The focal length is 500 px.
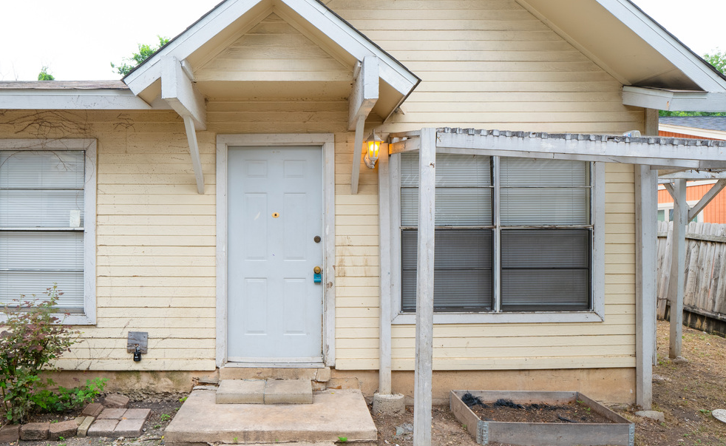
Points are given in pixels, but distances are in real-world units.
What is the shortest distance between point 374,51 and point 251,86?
3.67 feet

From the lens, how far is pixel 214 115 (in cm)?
472

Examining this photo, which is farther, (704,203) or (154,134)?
(704,203)

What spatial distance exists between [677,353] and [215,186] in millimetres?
6760

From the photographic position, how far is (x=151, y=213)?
4.67 m

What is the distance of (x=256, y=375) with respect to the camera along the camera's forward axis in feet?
15.2

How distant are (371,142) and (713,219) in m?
14.9

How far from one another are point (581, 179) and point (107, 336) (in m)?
5.00

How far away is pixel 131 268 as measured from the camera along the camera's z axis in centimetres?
463

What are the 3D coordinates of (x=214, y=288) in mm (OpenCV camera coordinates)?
(-1495, 656, 4698)

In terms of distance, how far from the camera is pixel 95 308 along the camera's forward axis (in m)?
4.54

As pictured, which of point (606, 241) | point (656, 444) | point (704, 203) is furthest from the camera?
point (704, 203)

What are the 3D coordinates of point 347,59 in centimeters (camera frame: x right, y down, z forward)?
(-17, -134, 421)

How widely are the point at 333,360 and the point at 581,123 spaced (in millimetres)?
3363

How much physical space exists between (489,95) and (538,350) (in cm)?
258

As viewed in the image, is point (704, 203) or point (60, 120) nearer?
point (60, 120)

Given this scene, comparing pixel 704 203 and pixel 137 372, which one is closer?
pixel 137 372

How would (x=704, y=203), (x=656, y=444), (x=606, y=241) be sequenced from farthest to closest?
1. (x=704, y=203)
2. (x=606, y=241)
3. (x=656, y=444)

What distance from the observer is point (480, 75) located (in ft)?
16.9

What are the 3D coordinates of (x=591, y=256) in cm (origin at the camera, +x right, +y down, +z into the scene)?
(225, 36, 532)

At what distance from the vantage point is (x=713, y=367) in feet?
22.8

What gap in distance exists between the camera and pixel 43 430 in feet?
12.0

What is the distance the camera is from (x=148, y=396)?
14.8 feet
